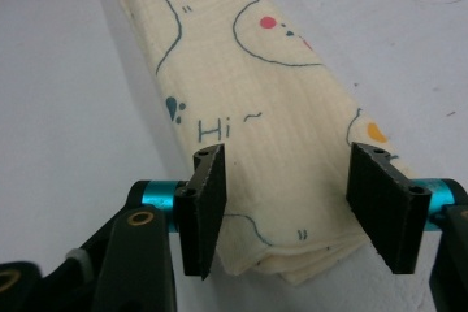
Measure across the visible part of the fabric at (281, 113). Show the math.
Physical size ~ 6.9 cm
Endpoints: (184, 151), (344, 90)
Size in pixels = sqrt((344 - 184)**2 + (151 - 90)**2) = 171 px
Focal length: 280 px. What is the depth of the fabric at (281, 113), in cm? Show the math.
Depth = focal length * physical size / size in pixels = 280 * 6.9 / 171 = 11.3 cm
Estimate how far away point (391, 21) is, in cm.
15.9
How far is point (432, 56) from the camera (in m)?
0.145
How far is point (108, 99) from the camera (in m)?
0.147
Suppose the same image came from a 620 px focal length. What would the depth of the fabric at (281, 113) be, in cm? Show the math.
Depth = focal length * physical size / size in pixels = 620 * 6.9 / 171 = 25.0 cm
